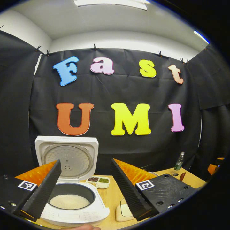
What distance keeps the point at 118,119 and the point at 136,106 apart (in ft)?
0.642

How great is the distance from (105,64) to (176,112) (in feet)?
2.750

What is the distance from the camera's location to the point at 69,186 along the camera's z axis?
0.284m

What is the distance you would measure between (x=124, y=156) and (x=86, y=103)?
0.579 m

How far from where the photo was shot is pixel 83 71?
815mm

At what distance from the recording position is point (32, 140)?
2.068 ft

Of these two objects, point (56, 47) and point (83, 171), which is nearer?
point (83, 171)

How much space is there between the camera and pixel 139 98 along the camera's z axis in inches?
33.95

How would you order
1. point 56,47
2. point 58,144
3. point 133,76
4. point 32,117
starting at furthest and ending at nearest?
point 56,47
point 133,76
point 32,117
point 58,144

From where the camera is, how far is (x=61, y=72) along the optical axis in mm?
765

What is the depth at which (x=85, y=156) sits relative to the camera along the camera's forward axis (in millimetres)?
325

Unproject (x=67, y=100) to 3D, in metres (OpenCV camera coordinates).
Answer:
(-0.388, -0.140, 0.763)

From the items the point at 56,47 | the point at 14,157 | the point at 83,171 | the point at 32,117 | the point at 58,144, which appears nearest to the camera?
the point at 58,144

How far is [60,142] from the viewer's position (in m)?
0.287

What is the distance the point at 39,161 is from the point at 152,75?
1.112m

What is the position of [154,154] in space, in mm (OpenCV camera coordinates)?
(371, 375, 790)

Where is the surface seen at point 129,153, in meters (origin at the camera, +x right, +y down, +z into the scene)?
(0.136, 0.351, 0.771)

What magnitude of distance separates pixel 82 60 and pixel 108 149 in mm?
945

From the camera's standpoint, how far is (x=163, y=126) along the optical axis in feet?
2.728

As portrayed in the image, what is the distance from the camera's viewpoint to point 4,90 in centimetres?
37.0

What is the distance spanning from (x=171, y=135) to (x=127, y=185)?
0.915 meters

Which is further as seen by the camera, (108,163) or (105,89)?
(105,89)

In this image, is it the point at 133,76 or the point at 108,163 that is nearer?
the point at 108,163
